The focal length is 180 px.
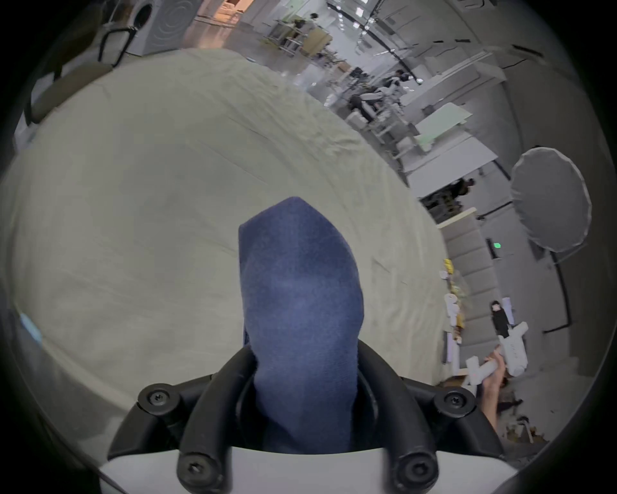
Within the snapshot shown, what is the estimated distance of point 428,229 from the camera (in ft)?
3.357

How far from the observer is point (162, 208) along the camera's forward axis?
19.5cm

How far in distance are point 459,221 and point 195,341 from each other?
171.4cm

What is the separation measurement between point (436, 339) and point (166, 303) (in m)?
0.903

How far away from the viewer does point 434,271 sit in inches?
32.13

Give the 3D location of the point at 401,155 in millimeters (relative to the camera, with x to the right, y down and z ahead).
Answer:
(2261, -2242, 3739)

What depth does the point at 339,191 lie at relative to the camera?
478 mm

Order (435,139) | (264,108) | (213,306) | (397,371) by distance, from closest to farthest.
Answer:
(213,306)
(397,371)
(264,108)
(435,139)

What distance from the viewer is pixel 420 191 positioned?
2734 mm

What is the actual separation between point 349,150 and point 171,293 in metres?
0.742

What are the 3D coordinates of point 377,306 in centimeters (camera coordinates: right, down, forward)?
(16.4, 14.0, 40.3)

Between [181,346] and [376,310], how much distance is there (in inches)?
15.29

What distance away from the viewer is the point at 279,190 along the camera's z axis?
340 millimetres

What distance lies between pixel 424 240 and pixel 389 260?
0.524m

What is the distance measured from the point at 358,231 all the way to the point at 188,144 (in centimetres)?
42.7

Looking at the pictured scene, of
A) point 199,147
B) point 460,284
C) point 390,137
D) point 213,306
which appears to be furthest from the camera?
point 390,137

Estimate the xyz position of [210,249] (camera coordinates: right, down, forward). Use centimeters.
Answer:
(-13.1, 0.2, 22.4)

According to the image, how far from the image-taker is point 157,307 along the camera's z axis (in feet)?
0.514

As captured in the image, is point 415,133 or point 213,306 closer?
point 213,306

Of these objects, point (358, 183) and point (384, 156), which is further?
point (384, 156)

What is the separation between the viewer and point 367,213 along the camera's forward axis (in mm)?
534

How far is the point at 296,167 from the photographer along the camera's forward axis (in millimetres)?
401

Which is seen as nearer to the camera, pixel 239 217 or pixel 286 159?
pixel 239 217
